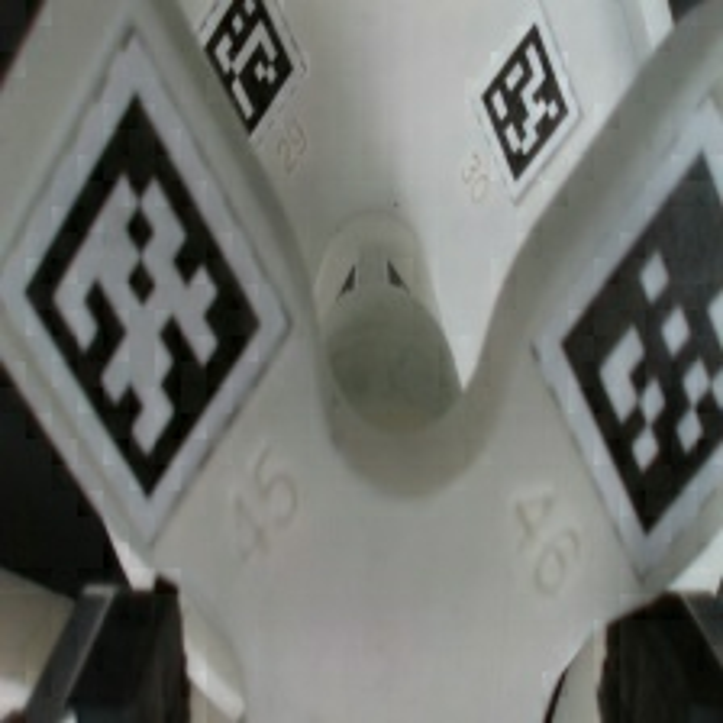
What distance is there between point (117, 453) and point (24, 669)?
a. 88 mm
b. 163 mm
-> b.
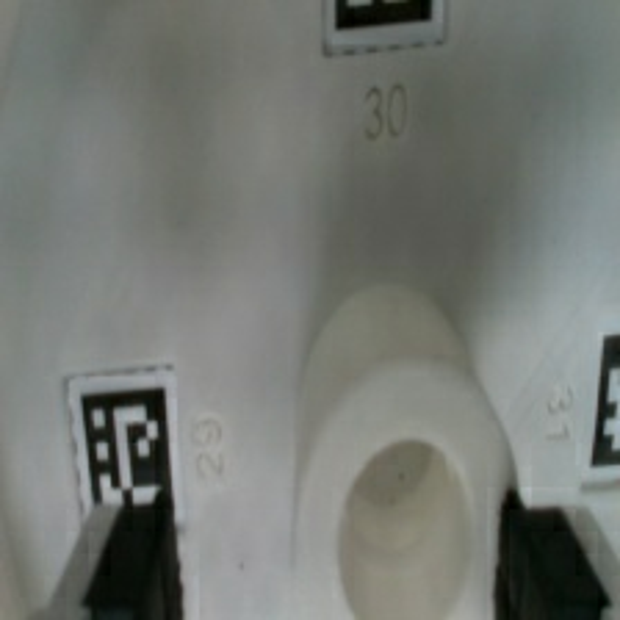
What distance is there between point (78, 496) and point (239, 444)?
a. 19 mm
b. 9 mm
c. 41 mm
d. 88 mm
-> c.
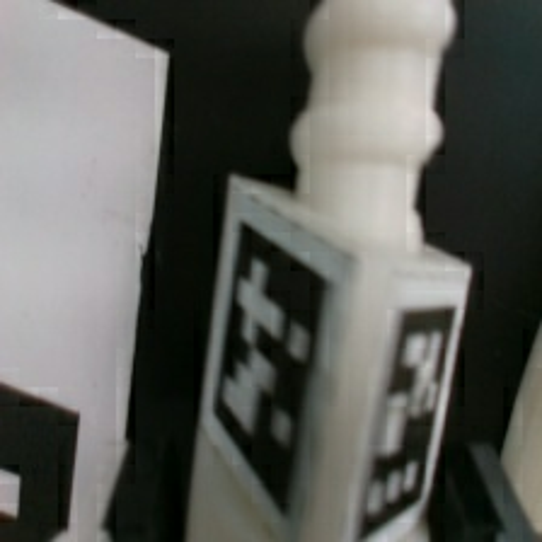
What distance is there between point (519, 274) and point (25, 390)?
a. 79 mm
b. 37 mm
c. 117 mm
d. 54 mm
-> c.
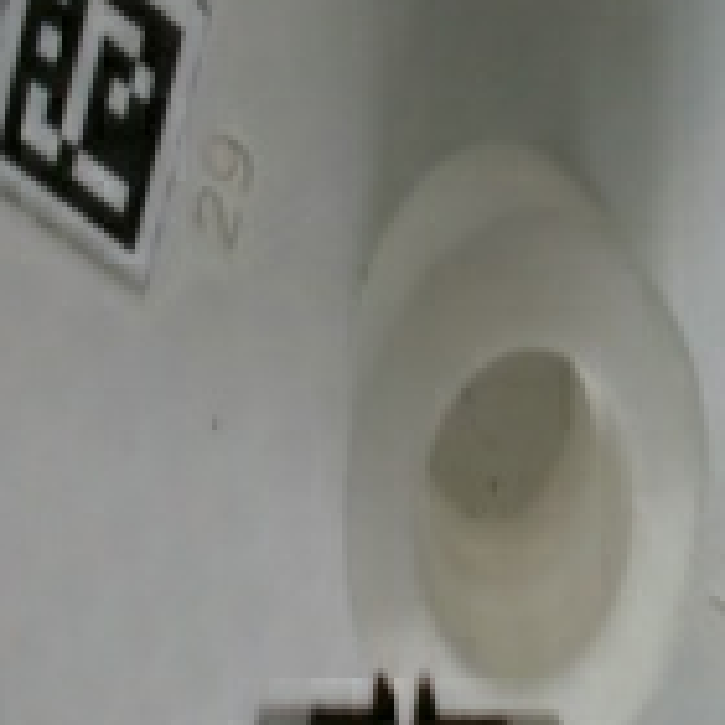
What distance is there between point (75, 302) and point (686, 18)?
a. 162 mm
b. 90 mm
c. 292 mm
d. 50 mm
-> b.
